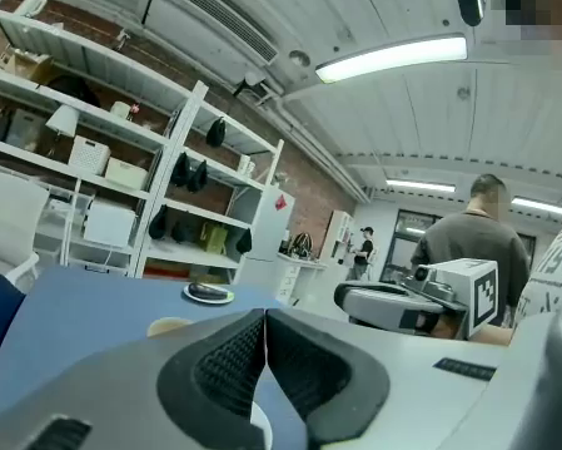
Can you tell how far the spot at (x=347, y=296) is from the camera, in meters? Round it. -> 0.17 m.
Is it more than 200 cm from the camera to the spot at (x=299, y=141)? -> Yes.
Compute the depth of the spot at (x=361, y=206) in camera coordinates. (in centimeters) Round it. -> 515 cm.
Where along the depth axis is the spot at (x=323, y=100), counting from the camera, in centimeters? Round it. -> 224 cm.
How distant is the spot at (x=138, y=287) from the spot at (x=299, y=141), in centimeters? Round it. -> 281 cm.
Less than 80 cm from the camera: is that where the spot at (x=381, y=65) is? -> No.
